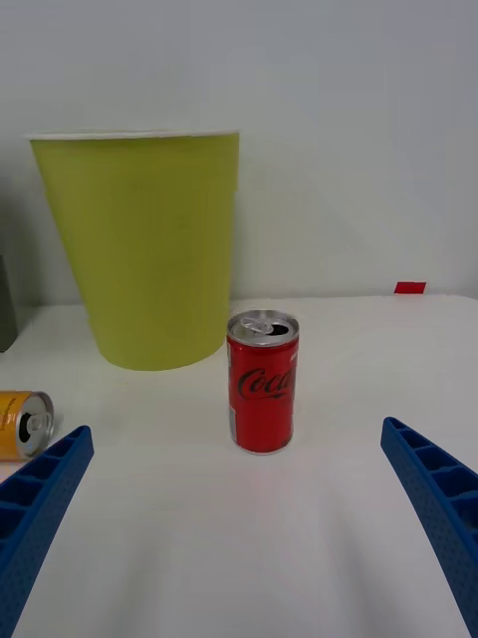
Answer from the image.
Which is further off, the point at (424, 611) or the point at (146, 169)?
A: the point at (424, 611)
B: the point at (146, 169)
B
Which is further off, the point at (436, 367) or the point at (157, 590)?
A: the point at (157, 590)
B: the point at (436, 367)
B
Which is further off, the point at (192, 610) or the point at (191, 436)?
A: the point at (192, 610)
B: the point at (191, 436)
B
is the point at (83, 64) further away than 300 mm from cam
A: Yes
B: No
A
Measure the point at (192, 610) to the point at (146, 169), straight line.
A: 295 mm
B: 185 mm
A
